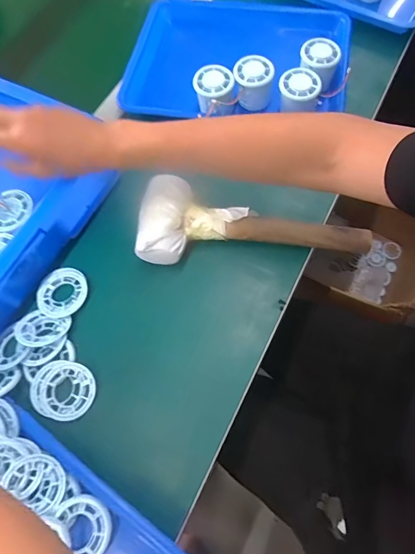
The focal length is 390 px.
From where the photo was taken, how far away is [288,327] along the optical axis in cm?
65.9

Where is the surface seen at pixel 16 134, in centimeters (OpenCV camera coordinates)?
(-19.5, -14.7, 40.2)

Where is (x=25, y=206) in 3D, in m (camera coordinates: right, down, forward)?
(-0.220, -0.089, 0.489)

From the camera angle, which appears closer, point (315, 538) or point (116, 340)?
point (116, 340)

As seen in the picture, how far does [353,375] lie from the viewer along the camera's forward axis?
58.6 centimetres

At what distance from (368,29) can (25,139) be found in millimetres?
576

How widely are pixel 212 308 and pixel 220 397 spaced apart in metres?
0.098

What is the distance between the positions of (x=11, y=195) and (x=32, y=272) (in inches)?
3.88

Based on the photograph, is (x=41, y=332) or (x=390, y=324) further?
(x=390, y=324)

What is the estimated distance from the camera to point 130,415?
45.2cm

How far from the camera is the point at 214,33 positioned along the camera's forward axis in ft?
2.191

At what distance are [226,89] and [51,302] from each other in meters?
0.357

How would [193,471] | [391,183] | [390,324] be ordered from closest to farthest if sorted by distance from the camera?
[391,183] → [193,471] → [390,324]

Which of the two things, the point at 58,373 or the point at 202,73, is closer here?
the point at 58,373

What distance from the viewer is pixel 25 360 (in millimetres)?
474

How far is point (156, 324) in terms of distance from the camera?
47.4 cm

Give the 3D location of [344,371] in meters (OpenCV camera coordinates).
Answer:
(0.208, 0.140, 0.598)

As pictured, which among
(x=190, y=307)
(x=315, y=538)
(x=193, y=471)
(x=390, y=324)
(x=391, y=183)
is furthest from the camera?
(x=390, y=324)

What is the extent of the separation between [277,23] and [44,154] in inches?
18.24

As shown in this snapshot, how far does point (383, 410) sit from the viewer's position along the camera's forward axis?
53.0 cm

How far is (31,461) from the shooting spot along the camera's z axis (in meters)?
0.426

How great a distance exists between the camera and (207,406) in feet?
1.496

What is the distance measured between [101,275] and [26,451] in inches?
7.54
